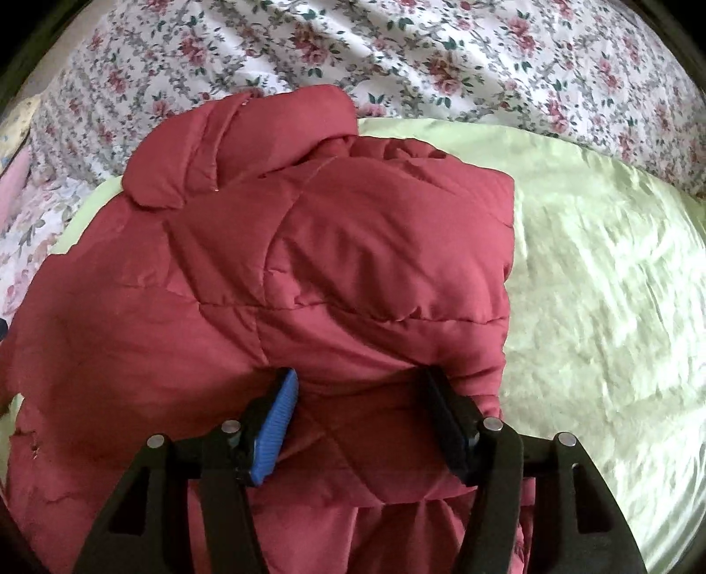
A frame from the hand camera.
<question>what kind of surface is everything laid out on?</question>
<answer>It's a soft surface covered with fabric, like a bed with sheets or covers.</answer>
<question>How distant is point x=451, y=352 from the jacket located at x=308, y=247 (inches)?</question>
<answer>2.7</answer>
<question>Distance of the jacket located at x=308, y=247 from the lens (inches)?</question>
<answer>4.0</answer>
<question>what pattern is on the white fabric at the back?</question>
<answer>It has a floral print with pinkish-red flowers and grey-green leaves.</answer>
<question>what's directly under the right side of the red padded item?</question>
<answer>A shiny pale green fabric is under it.</answer>
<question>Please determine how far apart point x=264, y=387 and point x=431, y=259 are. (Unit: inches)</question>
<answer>3.4</answer>
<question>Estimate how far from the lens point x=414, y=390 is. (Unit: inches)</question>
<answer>4.0</answer>
